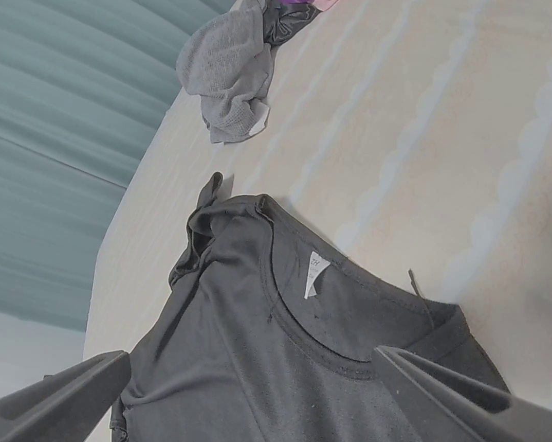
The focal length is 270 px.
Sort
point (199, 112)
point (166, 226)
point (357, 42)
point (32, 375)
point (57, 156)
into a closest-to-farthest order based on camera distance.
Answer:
point (357, 42) < point (166, 226) < point (199, 112) < point (57, 156) < point (32, 375)

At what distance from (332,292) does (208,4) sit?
1.633m

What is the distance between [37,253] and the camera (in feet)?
4.877

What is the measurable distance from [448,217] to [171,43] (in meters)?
1.579

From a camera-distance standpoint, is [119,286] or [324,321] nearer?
[324,321]

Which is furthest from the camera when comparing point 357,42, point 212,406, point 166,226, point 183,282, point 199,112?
point 199,112

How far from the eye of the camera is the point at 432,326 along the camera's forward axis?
0.125 m

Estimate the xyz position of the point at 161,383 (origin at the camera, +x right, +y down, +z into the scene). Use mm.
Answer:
(-147, 215, 297)

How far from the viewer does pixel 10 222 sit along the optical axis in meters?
1.276

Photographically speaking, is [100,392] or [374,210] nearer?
[100,392]

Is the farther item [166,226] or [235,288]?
[166,226]

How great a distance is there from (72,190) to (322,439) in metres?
1.844

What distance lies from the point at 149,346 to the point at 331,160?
35.5 centimetres

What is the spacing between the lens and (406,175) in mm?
170

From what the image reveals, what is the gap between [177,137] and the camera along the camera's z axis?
701 millimetres

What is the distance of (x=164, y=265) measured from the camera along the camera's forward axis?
16.67 inches

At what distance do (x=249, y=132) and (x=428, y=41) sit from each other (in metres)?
0.231

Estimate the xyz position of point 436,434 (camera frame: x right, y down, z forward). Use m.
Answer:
(0.046, 0.058, 0.056)

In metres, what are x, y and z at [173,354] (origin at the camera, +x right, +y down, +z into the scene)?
(-0.127, 0.170, 0.301)

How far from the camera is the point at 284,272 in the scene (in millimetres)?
217

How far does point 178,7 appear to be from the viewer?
111.9cm

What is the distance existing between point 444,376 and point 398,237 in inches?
4.06

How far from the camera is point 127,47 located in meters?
1.117
